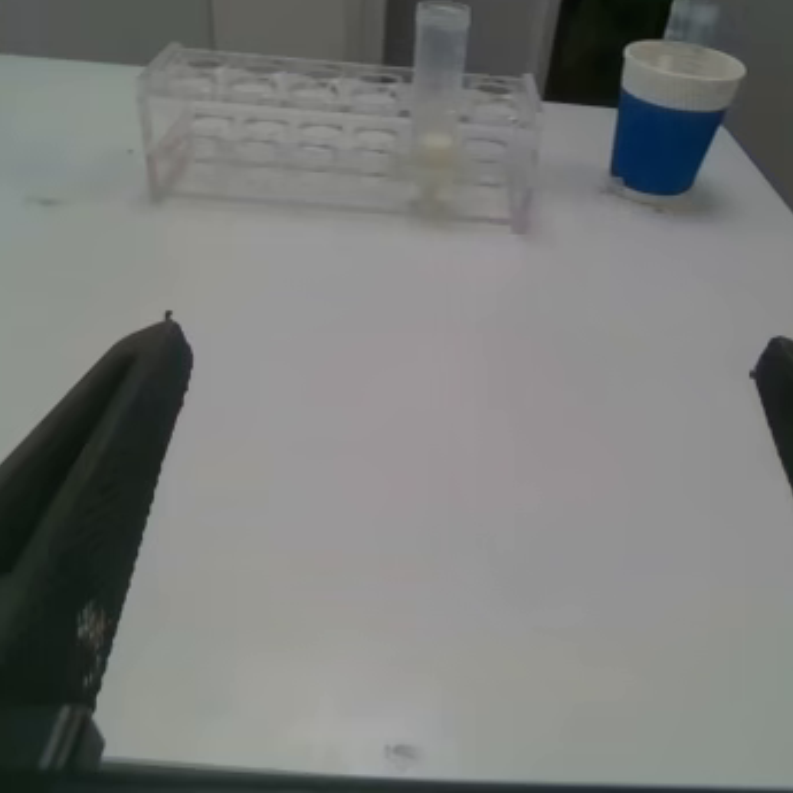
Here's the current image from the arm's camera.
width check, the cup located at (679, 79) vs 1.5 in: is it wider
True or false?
true
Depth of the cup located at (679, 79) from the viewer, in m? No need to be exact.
0.45 m
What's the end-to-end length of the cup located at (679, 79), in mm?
98 mm
